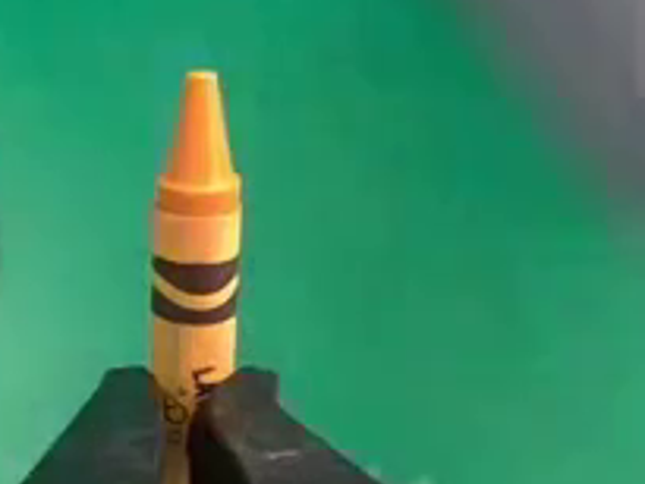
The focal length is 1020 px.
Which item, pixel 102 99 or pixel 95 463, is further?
pixel 102 99

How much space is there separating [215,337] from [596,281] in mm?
168

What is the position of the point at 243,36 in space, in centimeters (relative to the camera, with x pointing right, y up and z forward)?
(-2.0, 5.2, 26.0)

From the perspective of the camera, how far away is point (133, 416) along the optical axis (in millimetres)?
91

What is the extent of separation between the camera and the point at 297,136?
25.6cm

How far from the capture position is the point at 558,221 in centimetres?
25.5

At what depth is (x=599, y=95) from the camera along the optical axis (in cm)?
26.0

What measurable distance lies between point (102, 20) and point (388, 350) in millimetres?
109

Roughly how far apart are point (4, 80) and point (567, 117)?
13.7 cm

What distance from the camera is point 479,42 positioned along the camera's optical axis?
263mm

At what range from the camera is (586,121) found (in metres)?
0.259

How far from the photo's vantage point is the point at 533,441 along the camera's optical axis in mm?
243

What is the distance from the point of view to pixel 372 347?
245 mm

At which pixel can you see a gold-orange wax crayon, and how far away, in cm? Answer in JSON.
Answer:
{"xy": [193, 262], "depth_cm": 9.7}

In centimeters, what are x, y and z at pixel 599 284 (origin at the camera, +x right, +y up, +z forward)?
(6.1, -1.0, 25.2)

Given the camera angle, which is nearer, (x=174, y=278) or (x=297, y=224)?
(x=174, y=278)

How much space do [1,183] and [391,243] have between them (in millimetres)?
96
